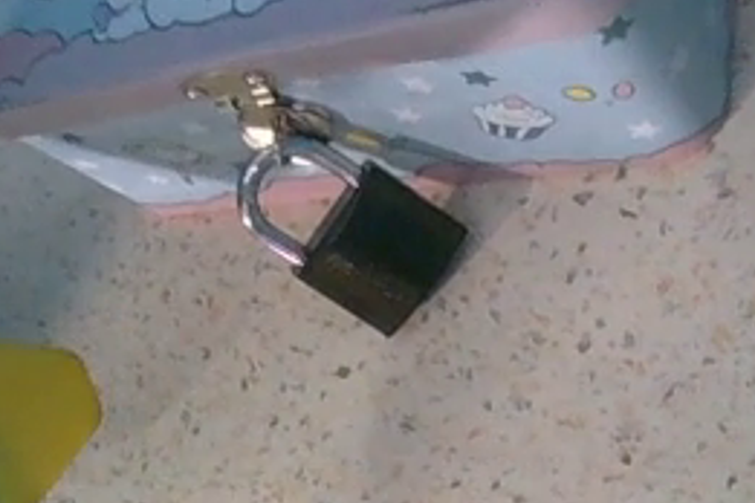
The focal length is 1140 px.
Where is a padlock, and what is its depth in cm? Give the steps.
Position in the image: (383, 250)
Edge pixels: (249, 162), (439, 288)
Apparent size = √((439 − 249)² + (288 − 162)²) = 228 px
Physical size ≈ 5.2 cm
Depth = focal length × physical size / apparent size = 1140 × 5.2 / 228 = 26.0 cm
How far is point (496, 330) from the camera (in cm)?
25.9
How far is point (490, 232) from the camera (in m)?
0.265
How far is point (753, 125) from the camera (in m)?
0.235
